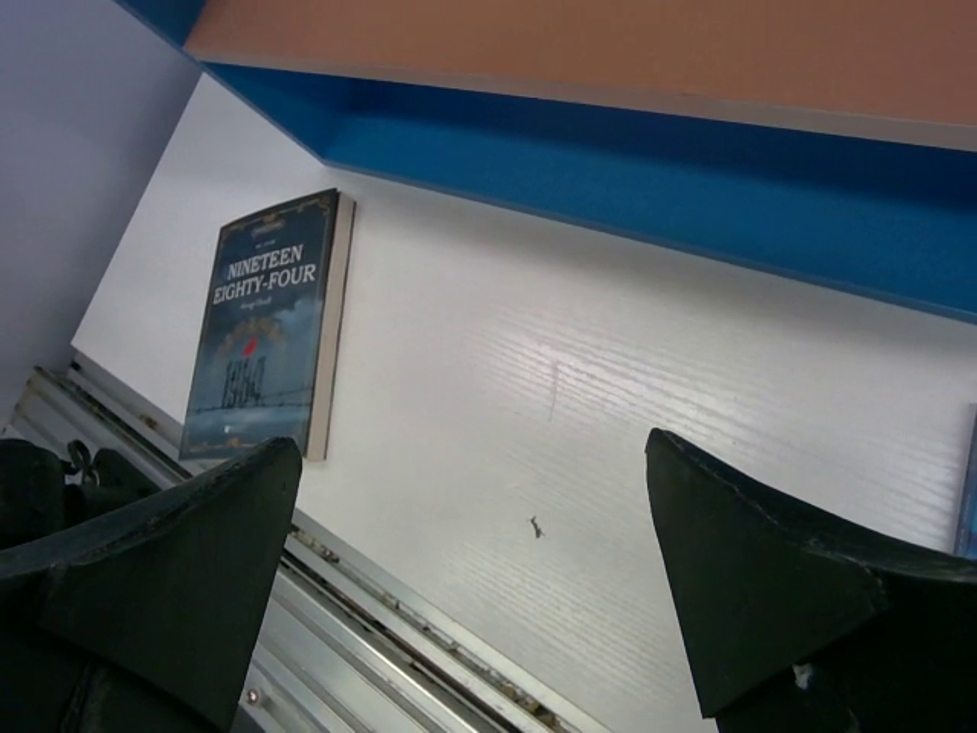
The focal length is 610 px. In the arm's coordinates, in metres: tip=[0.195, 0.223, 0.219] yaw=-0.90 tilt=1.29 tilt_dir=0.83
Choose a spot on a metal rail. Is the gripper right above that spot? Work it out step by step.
Metal rail: at (382, 619)
Where the gripper would land: (663, 528)
Gap right in the picture: about -0.181 m
Gap up in the picture: about -0.044 m
Picture right, in the arm's axes = (cos(yaw), sin(yaw)) = (cos(-0.90), sin(-0.90)) = (0.622, -0.783)
Picture up, in the arm's axes = (-sin(yaw), cos(yaw)) = (0.783, 0.622)
Move = gap right * picture right + gap up * picture up = -0.181 * (0.622, -0.783) + (-0.044) * (0.783, 0.622) = (-0.147, 0.114) m
New position = tip + move = (0.195, 0.223) + (-0.147, 0.114) = (0.048, 0.337) m
Length of the move = sqrt((-0.147)^2 + 0.114^2) = 0.186 m
Lined up (within 0.02 m)? 0.186 >= 0.02, so no
